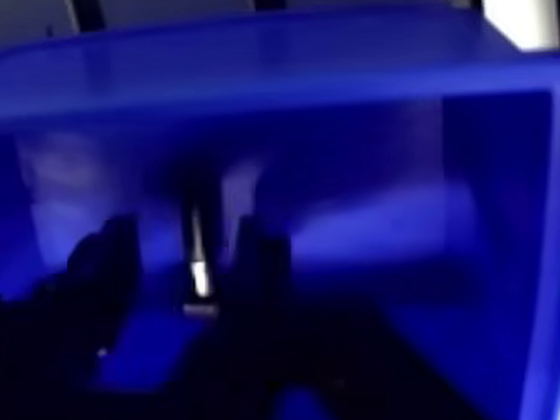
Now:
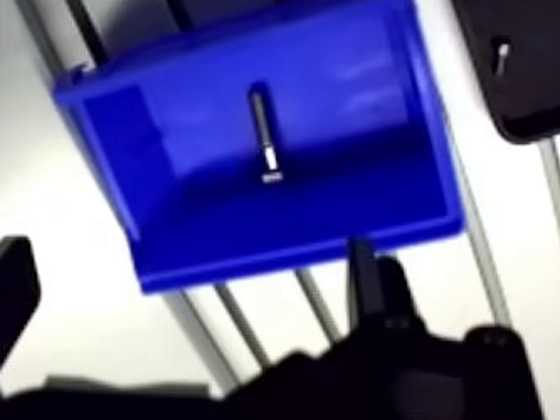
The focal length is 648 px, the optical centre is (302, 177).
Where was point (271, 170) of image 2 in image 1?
[200, 298]
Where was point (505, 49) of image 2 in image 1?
out of view
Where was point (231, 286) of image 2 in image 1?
out of view
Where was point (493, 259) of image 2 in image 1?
out of view
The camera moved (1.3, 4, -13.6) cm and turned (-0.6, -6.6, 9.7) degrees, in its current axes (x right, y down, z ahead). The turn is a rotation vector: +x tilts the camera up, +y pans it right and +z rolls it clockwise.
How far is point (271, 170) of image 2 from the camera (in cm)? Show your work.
In image 1: (200, 298)
Lens distortion: small
With the camera's turn undone = (200, 298) rotated by (0.6, 6.6, -9.7) degrees = (296, 299)
Parallax in y = 299 - 170 = 129 px
Pixels from centre = 299 - 177 = 122 px
Depth = (focal length * move down - pixels from centre * move ahead) / parallax = (648 * 4 - 122 * (-13.6)) / 129 = (2592 - (-1659.2)) / 129 = 4251.2 / 129 = 33.0 cm
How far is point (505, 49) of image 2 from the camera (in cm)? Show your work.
In image 1: out of view, so can't triangulate
Depth ~ 28.6 cm
